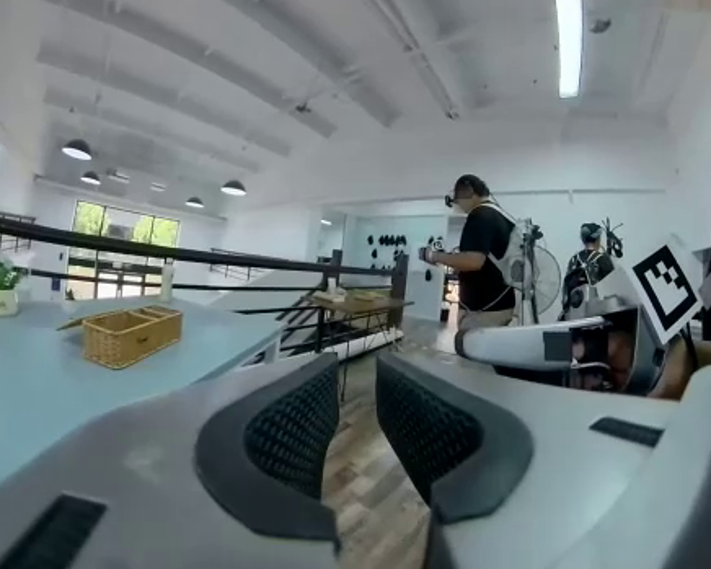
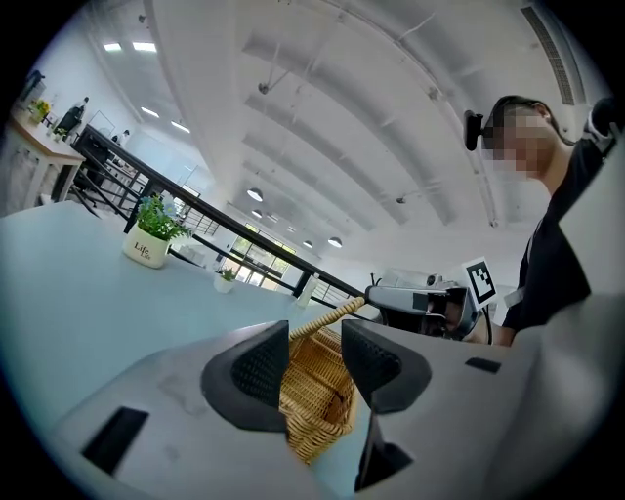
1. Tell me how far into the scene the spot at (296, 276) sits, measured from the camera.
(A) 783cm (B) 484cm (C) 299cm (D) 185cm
(A) 783cm
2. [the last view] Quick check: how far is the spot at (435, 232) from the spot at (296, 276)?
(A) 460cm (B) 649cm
(B) 649cm
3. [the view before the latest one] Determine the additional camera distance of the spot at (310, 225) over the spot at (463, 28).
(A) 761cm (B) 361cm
(B) 361cm
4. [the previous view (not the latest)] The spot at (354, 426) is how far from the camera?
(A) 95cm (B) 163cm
(B) 163cm
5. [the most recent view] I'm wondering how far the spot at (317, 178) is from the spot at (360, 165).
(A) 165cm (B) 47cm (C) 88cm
(A) 165cm
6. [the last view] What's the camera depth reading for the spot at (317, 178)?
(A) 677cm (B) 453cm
(B) 453cm
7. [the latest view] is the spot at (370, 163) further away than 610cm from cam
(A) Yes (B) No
(B) No
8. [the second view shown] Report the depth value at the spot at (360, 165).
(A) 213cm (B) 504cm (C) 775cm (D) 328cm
(D) 328cm
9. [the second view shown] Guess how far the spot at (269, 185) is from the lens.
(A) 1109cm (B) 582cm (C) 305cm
(B) 582cm
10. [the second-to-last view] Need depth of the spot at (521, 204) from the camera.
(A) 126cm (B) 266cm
(B) 266cm
